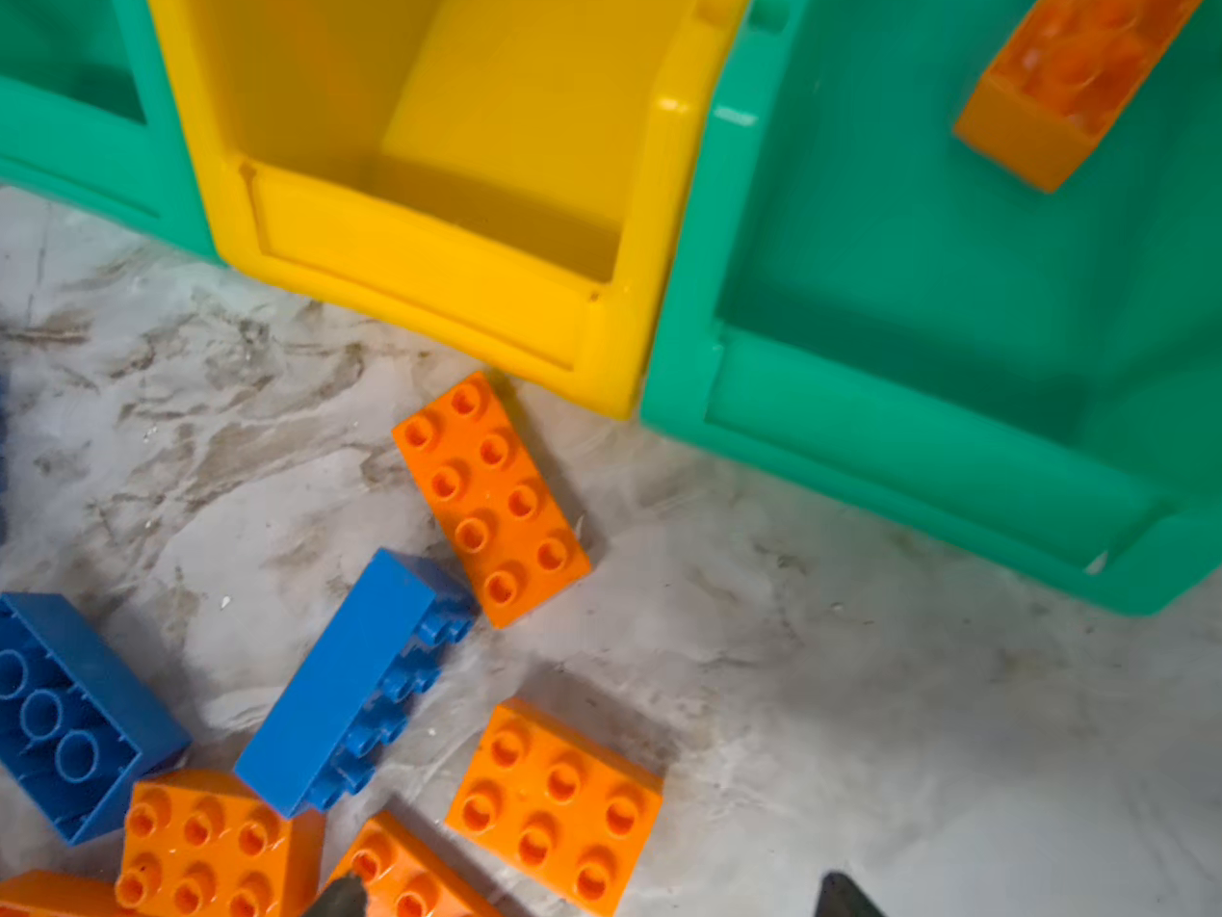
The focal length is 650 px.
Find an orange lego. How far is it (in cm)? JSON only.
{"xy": [499, 513], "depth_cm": 18.3}
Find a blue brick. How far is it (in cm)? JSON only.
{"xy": [37, 682], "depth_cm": 18.8}
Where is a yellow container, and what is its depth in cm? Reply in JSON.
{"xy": [447, 128], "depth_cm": 20.3}
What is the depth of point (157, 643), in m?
0.204
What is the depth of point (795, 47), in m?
0.115
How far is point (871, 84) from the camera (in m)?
0.182
